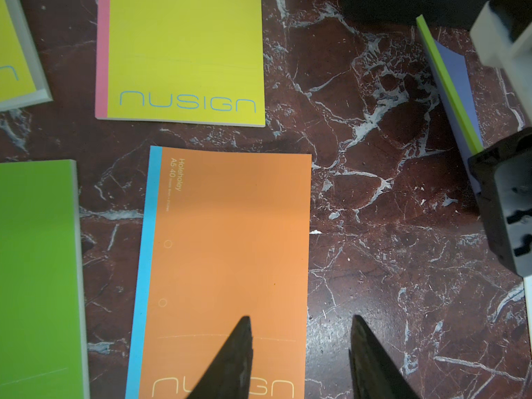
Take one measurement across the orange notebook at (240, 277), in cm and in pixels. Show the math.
True size ≈ 14.8 cm
Edge pixels: (138, 274), (307, 279)
Apparent size = sqrt((307 - 138)^2 + (279 - 274)^2) = 169 px
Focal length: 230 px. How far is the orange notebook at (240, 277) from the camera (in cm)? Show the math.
Depth = focal length * true size / apparent size = 230 * 14.8 / 169 = 20.1 cm
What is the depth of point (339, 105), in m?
0.269
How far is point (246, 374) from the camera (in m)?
0.086
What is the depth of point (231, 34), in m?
0.240
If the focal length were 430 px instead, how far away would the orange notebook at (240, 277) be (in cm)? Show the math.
Depth = focal length * true size / apparent size = 430 * 14.8 / 169 = 37.7 cm
